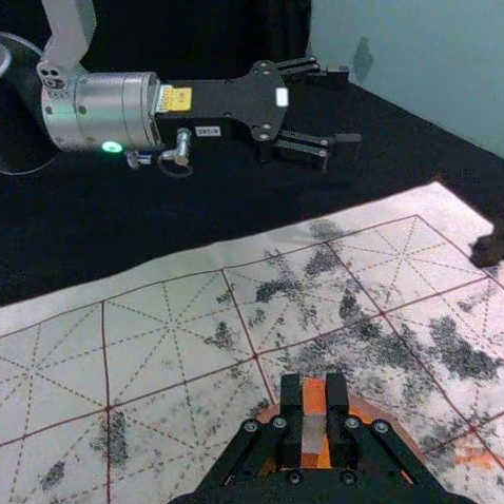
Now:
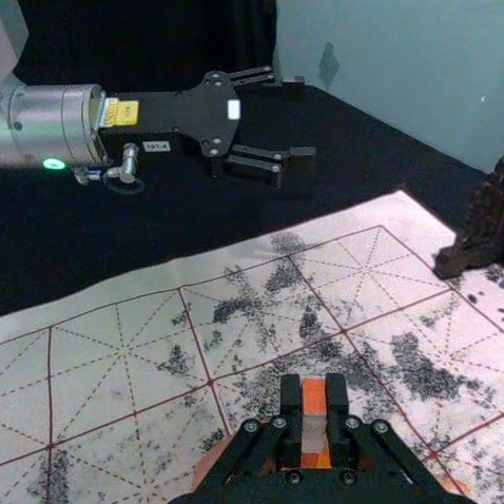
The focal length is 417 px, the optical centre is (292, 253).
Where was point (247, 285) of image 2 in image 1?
[287, 268]
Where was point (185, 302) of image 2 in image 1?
[228, 282]
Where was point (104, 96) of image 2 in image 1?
[160, 83]
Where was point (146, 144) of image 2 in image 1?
[198, 129]
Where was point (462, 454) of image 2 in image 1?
[501, 431]
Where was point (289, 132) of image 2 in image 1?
[323, 125]
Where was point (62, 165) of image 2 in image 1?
[119, 147]
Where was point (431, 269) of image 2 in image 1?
[468, 257]
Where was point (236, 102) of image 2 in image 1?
[284, 90]
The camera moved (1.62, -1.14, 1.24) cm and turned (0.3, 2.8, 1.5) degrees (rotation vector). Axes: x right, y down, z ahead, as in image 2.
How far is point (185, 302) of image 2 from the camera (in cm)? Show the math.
Match in image 1: (228, 282)
Lens distortion: small
Corrected for the turn = (228, 282) rotated by (-0.3, -2.8, -1.5) degrees = (208, 286)
Parallax in x = 208 - 185 = 23 px
Pixels from centre = 208 - 292 = -84 px
Depth = (focal length × move right - pixels from centre × move ahead) / parallax = (417 × 1.62 - (-84) × 1.24) / 23 = (675.54 - (-104.16)) / 23 = 779.7 / 23 = 33.9 cm
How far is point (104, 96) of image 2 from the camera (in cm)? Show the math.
Match in image 1: (160, 83)
Lens distortion: small
Corrected for the turn = (160, 83) rotated by (-0.3, -2.8, -1.5) degrees = (133, 86)
Parallax in x = 133 - 104 = 29 px
Pixels from centre = 133 - 292 = -159 px
Depth = (focal length × move right - pixels from centre × move ahead) / parallax = (417 × 1.62 - (-159) × 1.24) / 29 = (675.54 - (-197.16)) / 29 = 872.7 / 29 = 30.1 cm
